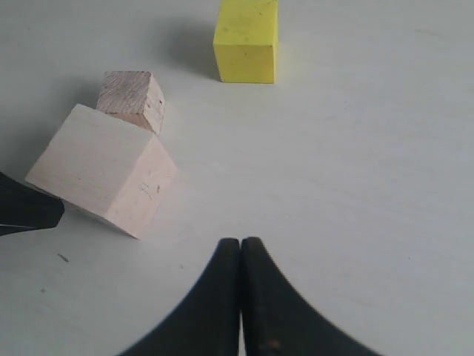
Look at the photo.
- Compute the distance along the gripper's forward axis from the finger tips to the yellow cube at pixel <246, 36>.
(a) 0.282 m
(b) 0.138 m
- (a) 0.282 m
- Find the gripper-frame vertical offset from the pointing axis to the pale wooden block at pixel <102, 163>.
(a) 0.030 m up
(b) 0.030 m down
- (b) 0.030 m down
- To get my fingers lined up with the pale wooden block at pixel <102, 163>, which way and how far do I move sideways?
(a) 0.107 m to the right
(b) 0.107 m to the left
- (b) 0.107 m to the left
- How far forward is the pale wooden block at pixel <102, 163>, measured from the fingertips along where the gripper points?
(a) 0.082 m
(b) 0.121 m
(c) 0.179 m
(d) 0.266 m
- (c) 0.179 m
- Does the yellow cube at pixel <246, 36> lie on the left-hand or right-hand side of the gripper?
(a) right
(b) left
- (a) right
